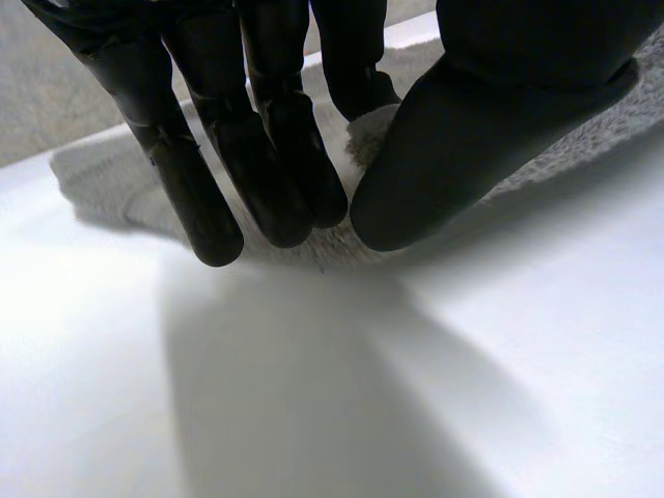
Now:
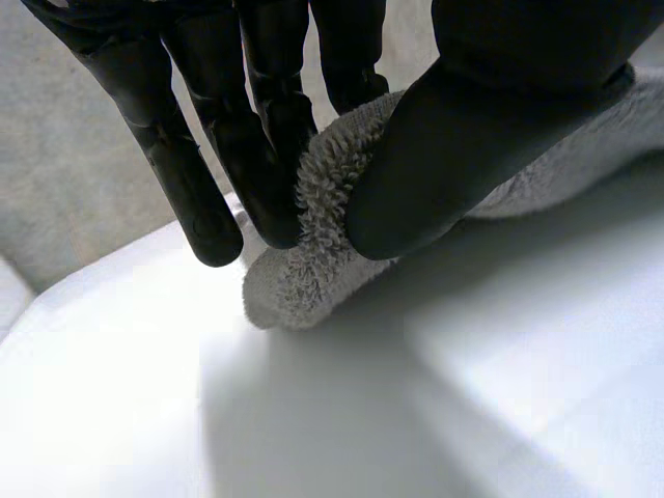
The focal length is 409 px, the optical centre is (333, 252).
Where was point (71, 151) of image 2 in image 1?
out of view
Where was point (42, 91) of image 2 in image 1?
out of view
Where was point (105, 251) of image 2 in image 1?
out of view
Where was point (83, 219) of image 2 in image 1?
out of view
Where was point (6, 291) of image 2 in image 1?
out of view
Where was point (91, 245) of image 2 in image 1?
out of view
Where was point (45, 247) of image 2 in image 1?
out of view
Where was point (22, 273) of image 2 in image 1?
out of view
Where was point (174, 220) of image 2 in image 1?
[25, 158]
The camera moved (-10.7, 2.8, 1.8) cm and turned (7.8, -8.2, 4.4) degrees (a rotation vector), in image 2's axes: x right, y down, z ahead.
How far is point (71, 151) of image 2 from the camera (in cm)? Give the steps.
Match in image 1: out of view, so can't triangulate
Estimated depth ≈ 52.0 cm
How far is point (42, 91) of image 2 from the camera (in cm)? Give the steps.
Match in image 1: out of view, so can't triangulate
Estimated depth ≈ 49.2 cm
